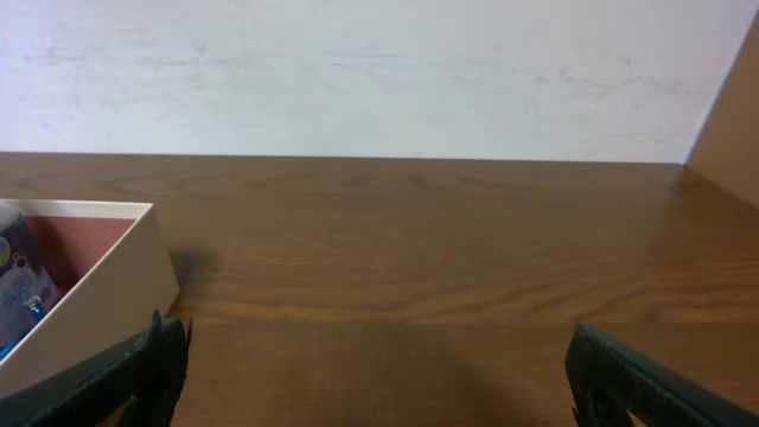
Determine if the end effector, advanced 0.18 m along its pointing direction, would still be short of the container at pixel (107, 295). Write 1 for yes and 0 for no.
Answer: 0
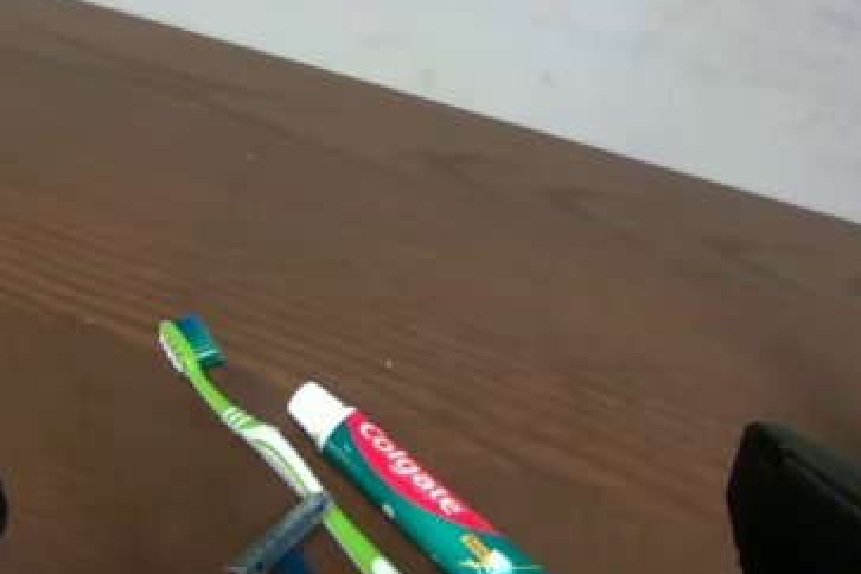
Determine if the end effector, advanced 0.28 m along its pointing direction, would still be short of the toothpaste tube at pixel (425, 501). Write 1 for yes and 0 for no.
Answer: 0
